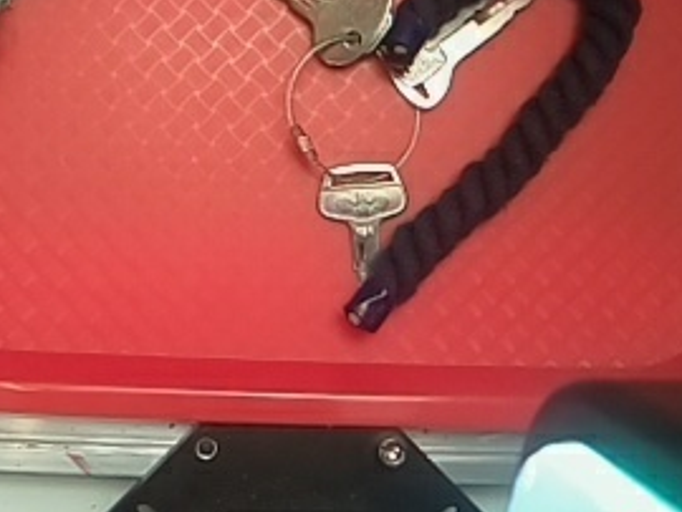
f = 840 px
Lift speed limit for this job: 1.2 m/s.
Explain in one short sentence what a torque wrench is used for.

A torque wrench is used to tighten a bolt or nut to a set torque.

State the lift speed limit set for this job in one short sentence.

The lift speed limit is 1.2 m/s.

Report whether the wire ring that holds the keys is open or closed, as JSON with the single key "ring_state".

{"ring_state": "closed"}

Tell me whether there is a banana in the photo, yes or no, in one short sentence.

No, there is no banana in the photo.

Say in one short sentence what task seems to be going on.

The robot or gripper seems to be about to pick up the keys or the dark rope.

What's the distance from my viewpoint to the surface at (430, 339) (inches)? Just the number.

11.8

